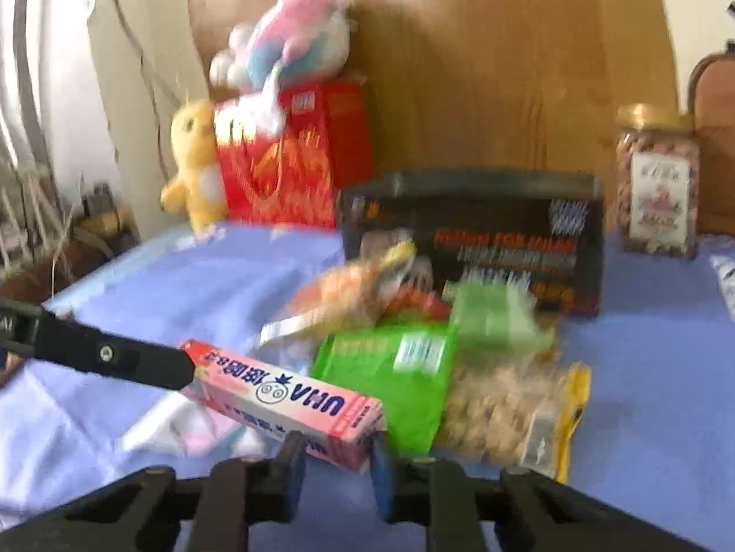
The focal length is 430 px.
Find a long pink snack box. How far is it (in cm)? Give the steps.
Position in the image: (284, 399)
Endpoints: (268, 435), (289, 371)
Apparent size = √((289 - 268)² + (435 - 371)²) = 67 px
Physical size ≈ 2.6 cm
Distance = focal length · physical size / apparent size = 430 · 2.6 / 67 = 16.7 cm
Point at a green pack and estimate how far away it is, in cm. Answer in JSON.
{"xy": [387, 379], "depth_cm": 20.3}
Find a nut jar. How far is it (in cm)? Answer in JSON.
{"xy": [659, 182], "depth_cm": 30.8}
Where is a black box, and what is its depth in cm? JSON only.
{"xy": [480, 240], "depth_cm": 27.7}
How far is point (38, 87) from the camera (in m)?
0.78
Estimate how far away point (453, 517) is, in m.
0.07
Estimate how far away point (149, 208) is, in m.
0.81
